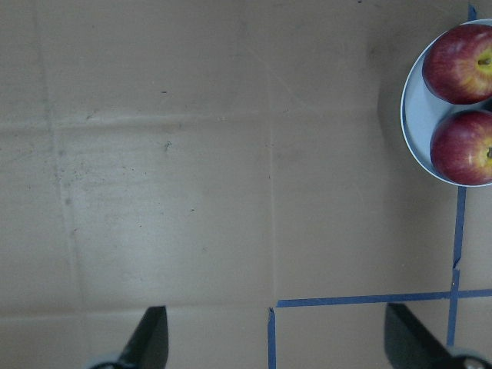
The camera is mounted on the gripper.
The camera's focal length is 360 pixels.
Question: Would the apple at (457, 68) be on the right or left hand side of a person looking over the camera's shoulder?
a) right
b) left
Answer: a) right

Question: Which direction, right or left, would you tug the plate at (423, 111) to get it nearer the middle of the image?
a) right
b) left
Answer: b) left

